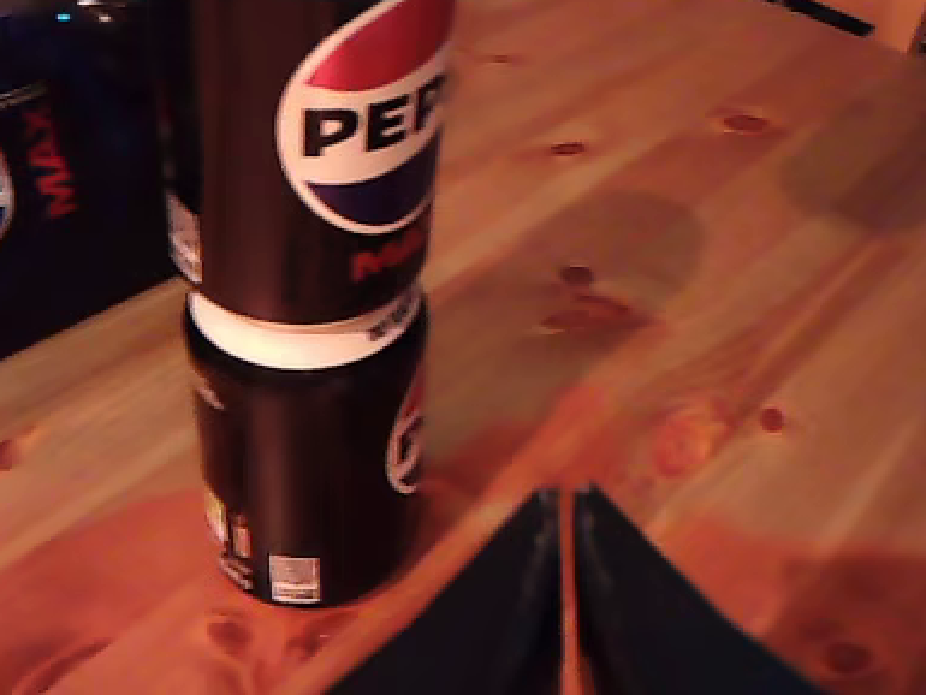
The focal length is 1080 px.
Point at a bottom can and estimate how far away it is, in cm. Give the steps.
Location: (306, 410)
Opposite edges: (203, 450), (422, 446)
Apparent span = sqrt((422 - 203)^2 + (450 - 446)^2) = 219 px
Actual span: about 6.0 cm
Distance from the camera = focal length * actual span / apparent span = 1080 * 6.0 / 219 = 29.6 cm
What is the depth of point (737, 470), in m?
0.398
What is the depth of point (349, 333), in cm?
27.0
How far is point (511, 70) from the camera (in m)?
0.624
